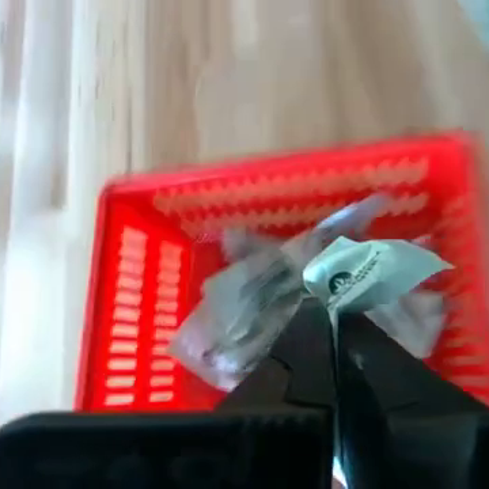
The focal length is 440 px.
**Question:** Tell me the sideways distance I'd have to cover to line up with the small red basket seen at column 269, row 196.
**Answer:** left by 20 millimeters

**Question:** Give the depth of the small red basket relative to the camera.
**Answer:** roughly 186 millimeters

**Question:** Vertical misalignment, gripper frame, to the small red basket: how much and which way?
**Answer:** up by 13 millimeters

